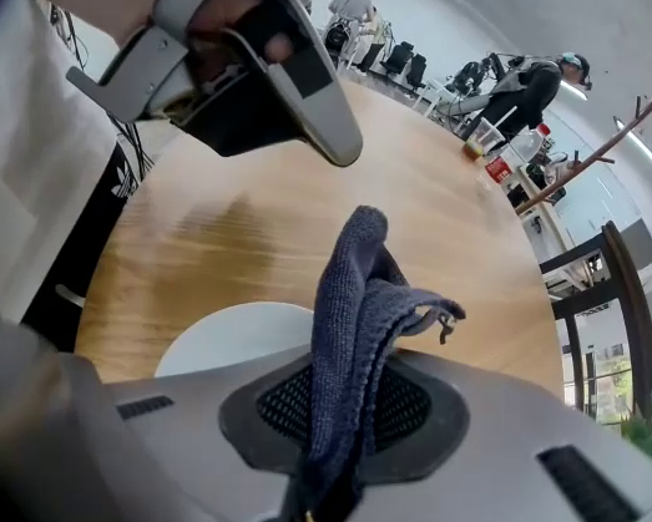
Operator: Work out how far the point at (345, 358) is from the white plate at (236, 332). Report lengths in centimetres. Leave out the unit.
Robot: 7.4
Operator: Given the white plate at (236, 332) and the point at (424, 212), return the one closer to the camera.
Robot: white plate at (236, 332)
Operator: Give me the difference in range between the dark blue cloth at (360, 308) and the point at (410, 403), the first being farther. Report lengths in centimetres. Leave out the unit.
Robot: 3.3
Operator: What is the distance between the camera and the point at (316, 217)? Report lengths in centimetres. Leave out the unit.
Robot: 17.8
Operator: Report the depth value at the point at (192, 125). Report lengths in centimetres. Leave out the unit.
Robot: 9.8
Operator: Estimate depth: the point at (379, 312). Report lengths in centimetres. Leave out the unit.
Robot: 9.0
Operator: Give the depth of the point at (345, 358) relative to the camera. Report lengths in centimetres. Leave out the unit.
Robot: 8.1
Operator: What's the depth to the point at (374, 395)? Report lengths in centimetres. Leave out the unit.
Robot: 7.9
